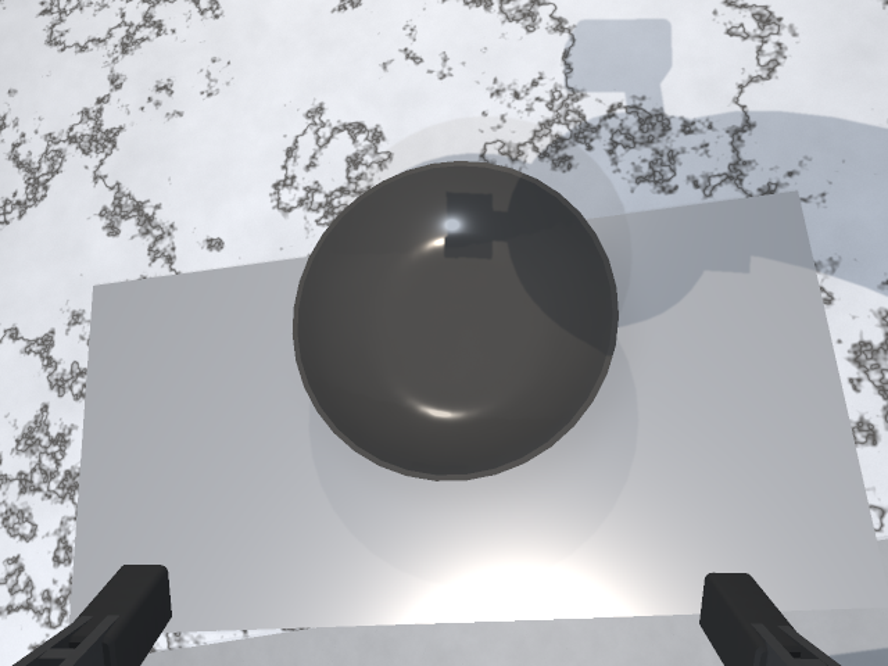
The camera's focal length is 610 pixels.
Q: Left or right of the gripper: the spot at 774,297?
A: Right.
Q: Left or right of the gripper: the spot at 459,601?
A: Right.
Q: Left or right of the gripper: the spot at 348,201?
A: Left.
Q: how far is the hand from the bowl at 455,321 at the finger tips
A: It's 270 mm.
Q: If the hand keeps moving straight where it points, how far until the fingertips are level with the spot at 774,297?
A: About 247 mm.
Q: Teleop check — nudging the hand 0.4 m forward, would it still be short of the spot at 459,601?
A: no
